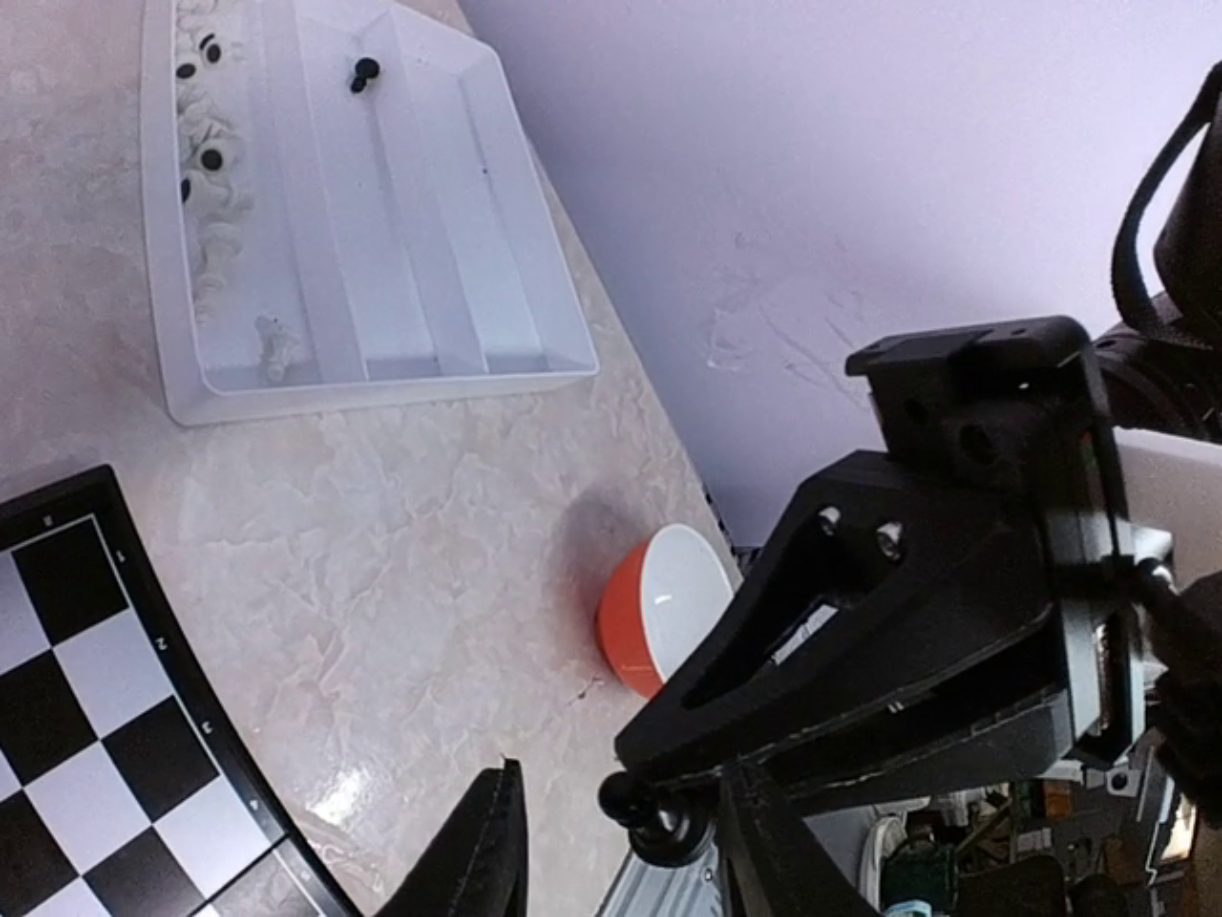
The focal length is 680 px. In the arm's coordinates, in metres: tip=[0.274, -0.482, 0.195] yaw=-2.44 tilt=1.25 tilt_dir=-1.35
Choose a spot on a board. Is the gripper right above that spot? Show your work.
Board: pixel (138, 807)
Where the gripper would land: (207, 774)
Error right in the image ≈ -0.023 m
Error up in the image ≈ -0.016 m
Image right, in the arm's axes = (cos(yaw), sin(yaw)) = (cos(-2.44), sin(-2.44)) = (-0.764, -0.645)
Image up, in the arm's axes = (-sin(yaw), cos(yaw)) = (0.645, -0.764)
Move = error right * image right + error up * image up = -0.023 * (-0.764, -0.645) + (-0.016) * (0.645, -0.764) = (0.007, 0.027) m
Target = tip + move = (0.274, -0.482) + (0.007, 0.027) = (0.281, -0.455) m
Length of the move = sqrt(0.007^2 + 0.027^2) = 0.028 m
Lined up (within 0.02 m)? 0.028 >= 0.02, so no
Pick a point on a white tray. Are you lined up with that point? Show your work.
White tray: pixel (375, 220)
Where the gripper would land: (207, 774)
Error right in the image ≈ 0.018 m
Error up in the image ≈ 0.287 m
Image right, in the arm's axes = (cos(yaw), sin(yaw)) = (cos(-2.44), sin(-2.44)) = (-0.764, -0.645)
Image up, in the arm's axes = (-sin(yaw), cos(yaw)) = (0.645, -0.764)
Move = error right * image right + error up * image up = 0.018 * (-0.764, -0.645) + 0.287 * (0.645, -0.764) = (0.171, -0.231) m
Target = tip + move = (0.274, -0.482) + (0.171, -0.231) = (0.445, -0.713) m
Length of the move = sqrt(0.171^2 + (-0.231)^2) = 0.287 m
Lined up (within 0.02 m)? 0.287 >= 0.02, so no
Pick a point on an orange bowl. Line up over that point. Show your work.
Orange bowl: pixel (669, 591)
Where the gripper would land: (207, 774)
Error right in the image ≈ 0.269 m
Error up in the image ≈ 0.145 m
Image right, in the arm's axes = (cos(yaw), sin(yaw)) = (cos(-2.44), sin(-2.44)) = (-0.764, -0.645)
Image up, in the arm's axes = (-sin(yaw), cos(yaw)) = (0.645, -0.764)
Move = error right * image right + error up * image up = 0.269 * (-0.764, -0.645) + 0.145 * (0.645, -0.764) = (-0.112, -0.284) m
Target = tip + move = (0.274, -0.482) + (-0.112, -0.284) = (0.162, -0.766) m
Length of the move = sqrt((-0.112)^2 + (-0.284)^2) = 0.305 m
Lined up before moving (within 0.02 m)? 0.305 >= 0.02, so no
